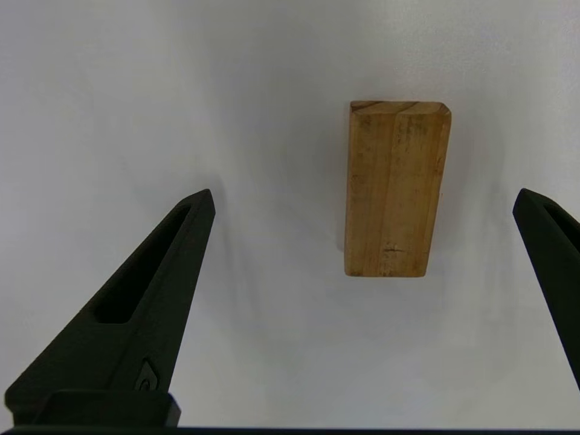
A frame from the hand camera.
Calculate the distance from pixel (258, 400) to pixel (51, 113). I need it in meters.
0.175
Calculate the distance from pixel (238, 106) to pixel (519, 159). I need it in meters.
0.112
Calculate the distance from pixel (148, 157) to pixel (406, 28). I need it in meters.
0.107
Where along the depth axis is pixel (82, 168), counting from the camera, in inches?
6.4
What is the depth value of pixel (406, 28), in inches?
5.1
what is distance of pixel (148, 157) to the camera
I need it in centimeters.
15.9
